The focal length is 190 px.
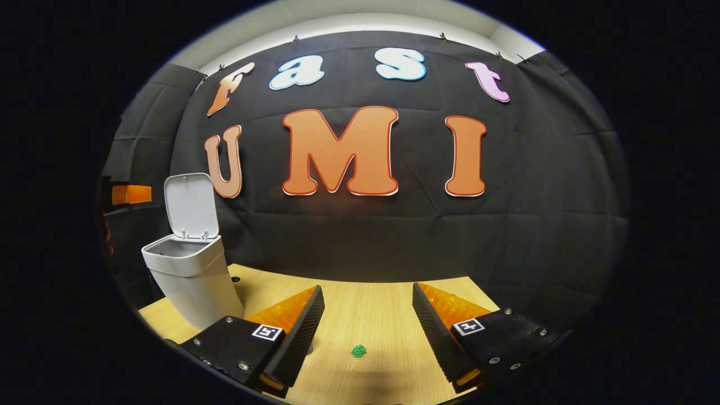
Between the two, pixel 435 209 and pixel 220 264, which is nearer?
pixel 220 264

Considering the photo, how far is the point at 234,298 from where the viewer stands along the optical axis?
13.71 inches

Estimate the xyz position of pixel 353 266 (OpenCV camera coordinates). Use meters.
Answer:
(-0.026, 0.236, 0.609)

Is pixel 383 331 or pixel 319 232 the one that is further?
pixel 319 232

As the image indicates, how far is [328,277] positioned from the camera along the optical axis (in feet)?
2.067

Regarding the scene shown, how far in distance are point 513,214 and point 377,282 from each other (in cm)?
61.8

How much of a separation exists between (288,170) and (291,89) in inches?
14.85

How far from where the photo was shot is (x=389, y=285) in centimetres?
60.9

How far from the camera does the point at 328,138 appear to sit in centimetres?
52.0

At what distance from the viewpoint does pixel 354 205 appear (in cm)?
55.5

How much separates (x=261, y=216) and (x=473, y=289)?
2.754 ft

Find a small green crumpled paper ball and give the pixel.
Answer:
(359,351)

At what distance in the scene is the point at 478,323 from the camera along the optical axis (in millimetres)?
61

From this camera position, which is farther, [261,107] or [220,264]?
[261,107]

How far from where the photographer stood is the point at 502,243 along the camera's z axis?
545 mm

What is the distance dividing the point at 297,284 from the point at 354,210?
1.275ft

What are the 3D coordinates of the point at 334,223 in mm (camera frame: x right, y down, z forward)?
(-85, 58, 573)

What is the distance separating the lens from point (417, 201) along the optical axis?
1.770ft
